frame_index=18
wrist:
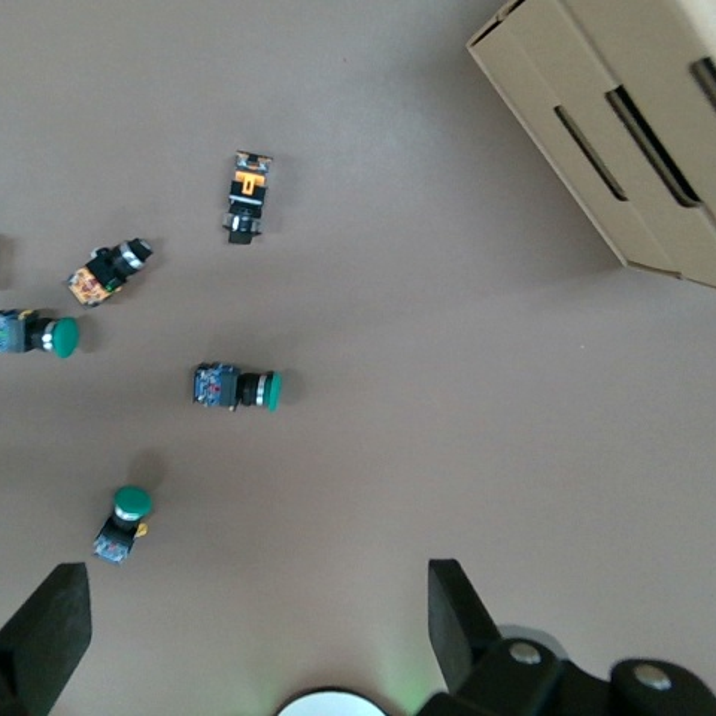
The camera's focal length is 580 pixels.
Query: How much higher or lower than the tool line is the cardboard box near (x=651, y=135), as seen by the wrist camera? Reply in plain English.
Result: In end-effector coordinates, the vertical delta from the gripper's pointing axis to the cardboard box near (x=651, y=135) is 6.7 inches up.
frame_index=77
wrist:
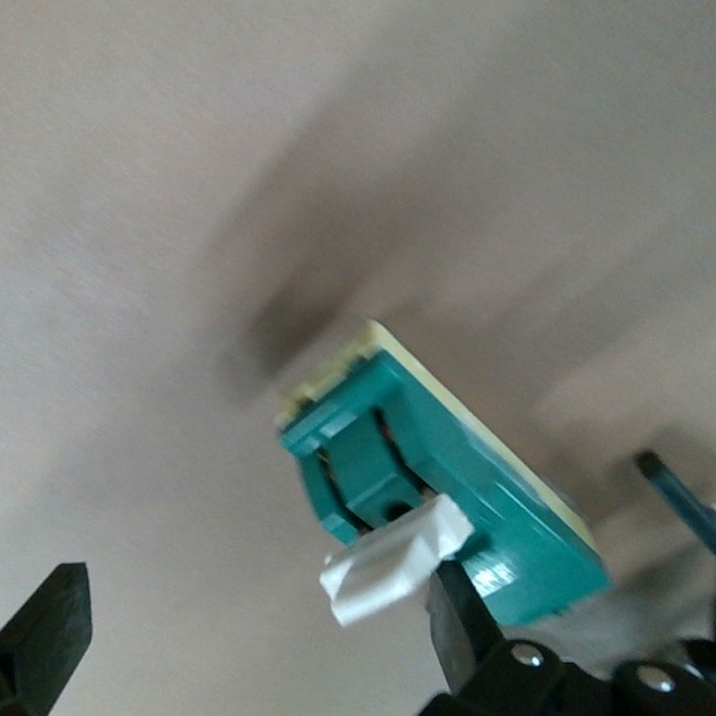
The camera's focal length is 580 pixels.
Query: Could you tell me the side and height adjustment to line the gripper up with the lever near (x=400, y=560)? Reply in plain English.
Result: Getting the TCP in line with the lever near (x=400, y=560) takes 1.4 inches right and 0.5 inches up.
